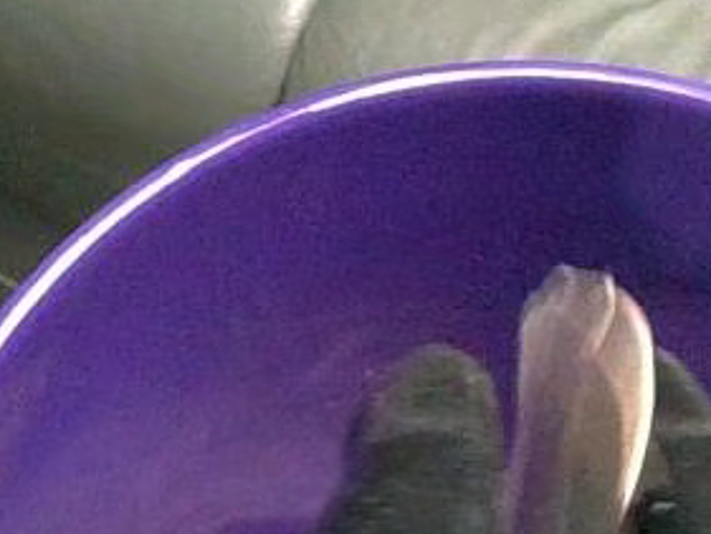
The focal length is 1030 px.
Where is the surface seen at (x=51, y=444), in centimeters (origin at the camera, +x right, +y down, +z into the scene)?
(-6.9, 4.0, 23.9)

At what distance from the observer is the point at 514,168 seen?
0.28m

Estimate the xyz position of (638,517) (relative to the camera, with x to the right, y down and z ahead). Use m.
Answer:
(0.020, 0.017, 0.069)

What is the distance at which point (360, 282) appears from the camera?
0.30 metres

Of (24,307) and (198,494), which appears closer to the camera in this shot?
(24,307)

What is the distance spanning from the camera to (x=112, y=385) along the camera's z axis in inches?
10.03

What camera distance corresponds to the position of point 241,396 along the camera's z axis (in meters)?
0.30

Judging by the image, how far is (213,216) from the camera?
25.7cm

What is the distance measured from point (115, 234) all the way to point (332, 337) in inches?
3.58

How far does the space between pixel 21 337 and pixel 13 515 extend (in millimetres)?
41

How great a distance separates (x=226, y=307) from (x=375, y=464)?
207mm

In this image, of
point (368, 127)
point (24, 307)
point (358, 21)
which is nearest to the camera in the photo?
point (24, 307)

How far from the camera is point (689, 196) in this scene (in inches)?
10.98

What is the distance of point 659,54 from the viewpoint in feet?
1.61

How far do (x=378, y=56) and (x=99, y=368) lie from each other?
0.939 ft

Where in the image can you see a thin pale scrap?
(580, 403)

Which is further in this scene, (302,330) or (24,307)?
(302,330)

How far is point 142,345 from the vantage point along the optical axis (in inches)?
10.18
